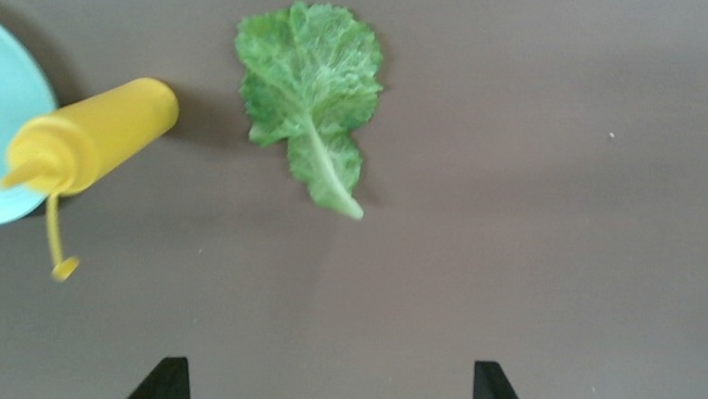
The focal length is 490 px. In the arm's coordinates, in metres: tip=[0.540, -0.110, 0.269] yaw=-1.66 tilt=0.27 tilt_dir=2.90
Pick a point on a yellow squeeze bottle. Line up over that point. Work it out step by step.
Yellow squeeze bottle: at (62, 149)
Where the gripper would land: (364, 147)
Error right in the picture ≈ -0.160 m
Error up in the picture ≈ 0.042 m
Picture right, in the arm's axes = (cos(yaw), sin(yaw)) = (cos(-1.66), sin(-1.66)) = (-0.089, -0.996)
Picture up, in the arm's axes = (-sin(yaw), cos(yaw)) = (0.996, -0.089)
Move = error right * picture right + error up * picture up = -0.160 * (-0.089, -0.996) + 0.042 * (0.996, -0.089) = (0.056, 0.156) m
Target = tip + move = (0.540, -0.110) + (0.056, 0.156) = (0.596, 0.046) m
Length of the move = sqrt(0.056^2 + 0.156^2) = 0.166 m
Lined up before the move (within 0.02 m)? 0.166 >= 0.02, so no
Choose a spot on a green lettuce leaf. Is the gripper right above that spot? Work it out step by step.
Green lettuce leaf: at (310, 89)
Where the gripper would land: (364, 147)
Error right in the picture ≈ -0.040 m
Error up in the picture ≈ 0.053 m
Picture right, in the arm's axes = (cos(yaw), sin(yaw)) = (cos(-1.66), sin(-1.66)) = (-0.089, -0.996)
Picture up, in the arm's axes = (-sin(yaw), cos(yaw)) = (0.996, -0.089)
Move = error right * picture right + error up * picture up = -0.040 * (-0.089, -0.996) + 0.053 * (0.996, -0.089) = (0.056, 0.035) m
Target = tip + move = (0.540, -0.110) + (0.056, 0.035) = (0.596, -0.075) m
Length of the move = sqrt(0.056^2 + 0.035^2) = 0.066 m
Lined up (within 0.02 m)? 0.066 >= 0.02, so no
